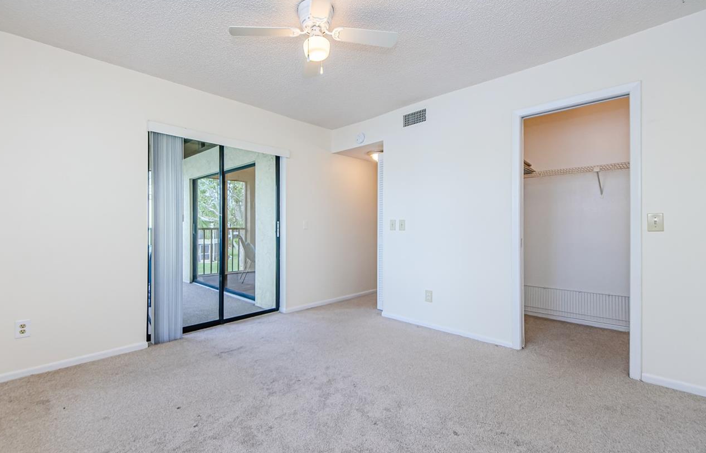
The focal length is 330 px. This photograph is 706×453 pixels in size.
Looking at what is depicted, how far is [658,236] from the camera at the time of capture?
2413 millimetres

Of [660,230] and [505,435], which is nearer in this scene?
[505,435]

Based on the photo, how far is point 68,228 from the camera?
91.6 inches

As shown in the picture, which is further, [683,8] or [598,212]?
[598,212]

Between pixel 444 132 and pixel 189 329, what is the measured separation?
10.7 ft

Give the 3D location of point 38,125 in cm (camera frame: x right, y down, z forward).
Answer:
(-227, -72, 222)

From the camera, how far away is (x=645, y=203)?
2456 mm

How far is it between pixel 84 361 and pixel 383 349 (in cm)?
241

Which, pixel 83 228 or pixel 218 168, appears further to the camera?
pixel 218 168

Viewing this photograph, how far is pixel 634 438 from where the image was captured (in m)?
1.73

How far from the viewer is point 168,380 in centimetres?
213

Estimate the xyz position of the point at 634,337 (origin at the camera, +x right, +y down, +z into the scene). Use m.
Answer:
(1.94, 0.78, 2.45)

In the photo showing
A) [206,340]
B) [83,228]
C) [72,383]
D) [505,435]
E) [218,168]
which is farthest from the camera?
[218,168]

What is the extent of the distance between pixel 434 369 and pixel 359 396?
726 millimetres

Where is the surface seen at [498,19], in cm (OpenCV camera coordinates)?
(91, -132, 230)

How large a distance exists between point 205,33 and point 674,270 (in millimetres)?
3522

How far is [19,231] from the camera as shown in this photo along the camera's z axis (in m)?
2.12

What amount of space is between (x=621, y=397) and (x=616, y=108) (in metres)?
2.96

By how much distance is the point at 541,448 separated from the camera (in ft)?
5.28

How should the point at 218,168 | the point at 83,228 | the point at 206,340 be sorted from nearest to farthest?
the point at 83,228 < the point at 206,340 < the point at 218,168

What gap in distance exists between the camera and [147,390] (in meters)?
1.97

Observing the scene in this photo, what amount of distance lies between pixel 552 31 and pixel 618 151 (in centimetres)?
194

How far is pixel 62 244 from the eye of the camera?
2.29 metres
